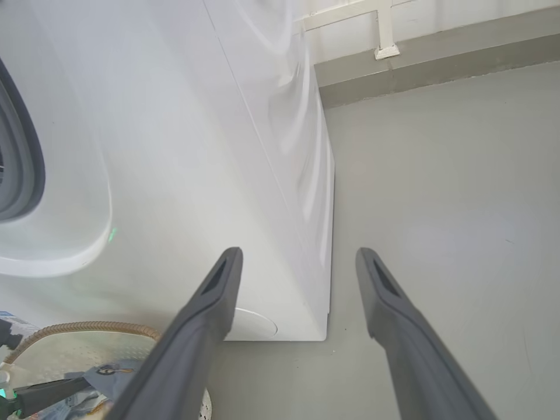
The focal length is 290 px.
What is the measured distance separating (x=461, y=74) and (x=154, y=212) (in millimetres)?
821

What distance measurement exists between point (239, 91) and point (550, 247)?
44.1 centimetres

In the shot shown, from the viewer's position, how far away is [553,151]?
458 millimetres

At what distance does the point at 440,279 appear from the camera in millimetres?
380

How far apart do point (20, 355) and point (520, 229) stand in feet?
2.31

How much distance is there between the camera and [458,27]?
0.78 m

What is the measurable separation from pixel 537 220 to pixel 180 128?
0.49 meters

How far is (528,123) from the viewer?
52.5cm

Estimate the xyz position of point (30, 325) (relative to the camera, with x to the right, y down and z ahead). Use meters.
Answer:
(-0.424, 0.196, 0.477)

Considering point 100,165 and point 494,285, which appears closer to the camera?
point 100,165

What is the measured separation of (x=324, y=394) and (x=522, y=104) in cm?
68.7

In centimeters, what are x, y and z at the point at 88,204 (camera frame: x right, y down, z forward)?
(-16.5, -0.5, 24.6)

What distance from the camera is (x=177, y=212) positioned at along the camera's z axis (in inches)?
8.20

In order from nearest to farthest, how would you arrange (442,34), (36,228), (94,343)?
1. (36,228)
2. (94,343)
3. (442,34)

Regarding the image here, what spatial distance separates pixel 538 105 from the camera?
55.1 centimetres

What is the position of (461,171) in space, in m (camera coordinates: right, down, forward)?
(0.329, -0.069, 0.500)

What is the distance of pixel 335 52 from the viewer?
848mm

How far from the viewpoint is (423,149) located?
577mm

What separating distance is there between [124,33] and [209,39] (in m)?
0.04

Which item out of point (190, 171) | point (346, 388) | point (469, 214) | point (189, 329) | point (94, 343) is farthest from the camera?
point (469, 214)

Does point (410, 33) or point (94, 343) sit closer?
point (94, 343)

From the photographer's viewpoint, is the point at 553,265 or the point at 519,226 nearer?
the point at 553,265

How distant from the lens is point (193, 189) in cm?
18.9
